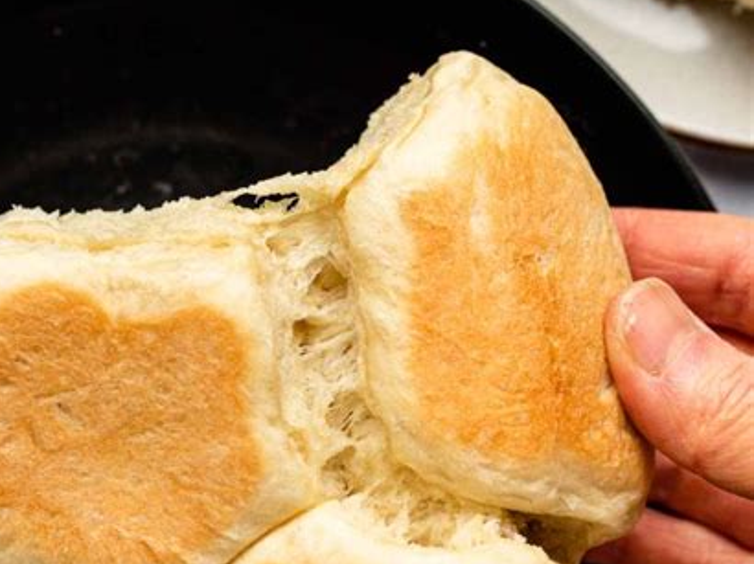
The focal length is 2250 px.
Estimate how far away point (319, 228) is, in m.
0.356
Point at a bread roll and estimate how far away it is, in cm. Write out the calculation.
Pixel: (482, 285)
Opposite edges: (442, 65), (578, 553)
Size in the image = √((578 - 442)² + (553 - 65)²) = 507 px
Physical size ≈ 7.8 cm
Depth = focal length · physical size / size in the image = 2250 · 7.8 / 507 = 34.6 cm
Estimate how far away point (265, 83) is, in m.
0.456
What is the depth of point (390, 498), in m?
0.352
